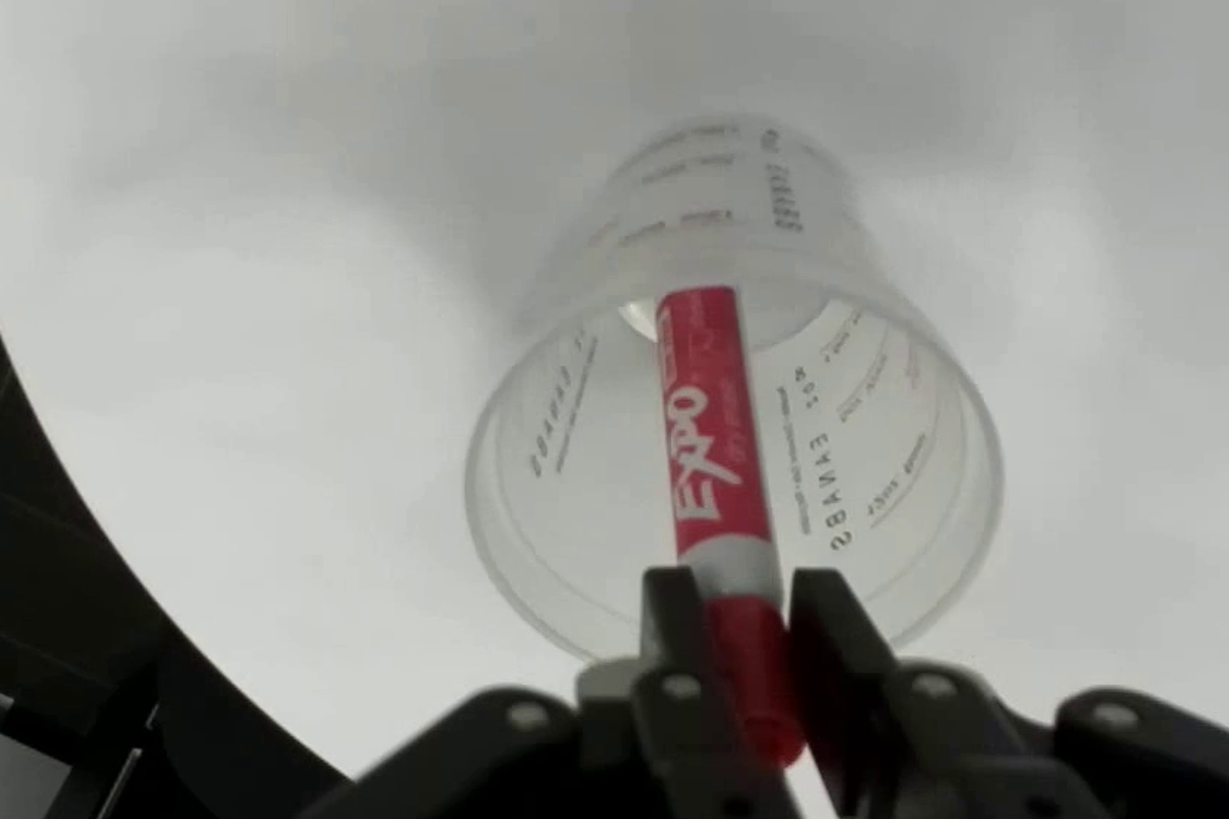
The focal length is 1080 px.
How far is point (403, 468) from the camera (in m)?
0.331
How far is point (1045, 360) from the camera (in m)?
0.287
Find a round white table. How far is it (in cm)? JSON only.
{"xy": [254, 430], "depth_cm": 32.5}
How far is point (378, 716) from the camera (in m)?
0.411
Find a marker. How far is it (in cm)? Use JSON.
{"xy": [717, 430], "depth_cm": 19.0}
